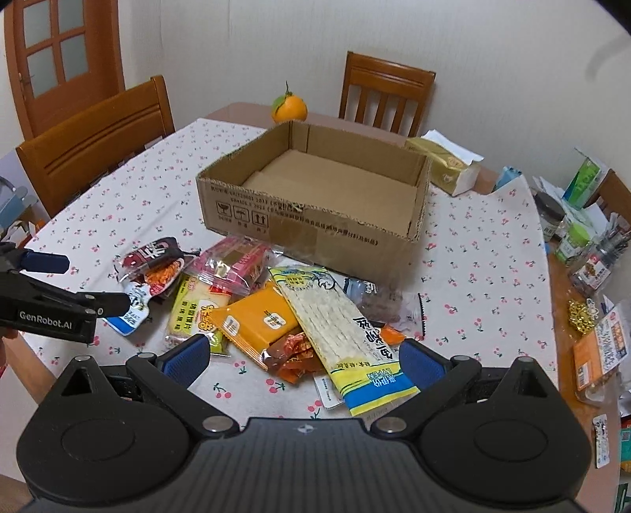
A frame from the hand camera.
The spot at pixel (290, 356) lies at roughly 23.2 centimetres from the camera.
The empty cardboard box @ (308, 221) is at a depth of 29.5 centimetres.
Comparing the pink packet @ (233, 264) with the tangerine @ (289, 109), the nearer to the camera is the pink packet.
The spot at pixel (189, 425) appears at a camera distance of 5.5 centimetres.
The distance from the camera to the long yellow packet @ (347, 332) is 24.1 centimetres.
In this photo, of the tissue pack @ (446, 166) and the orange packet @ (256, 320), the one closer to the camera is the orange packet.
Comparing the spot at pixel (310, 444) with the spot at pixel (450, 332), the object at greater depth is the spot at pixel (450, 332).
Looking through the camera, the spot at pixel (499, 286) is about 34.4 centimetres away.
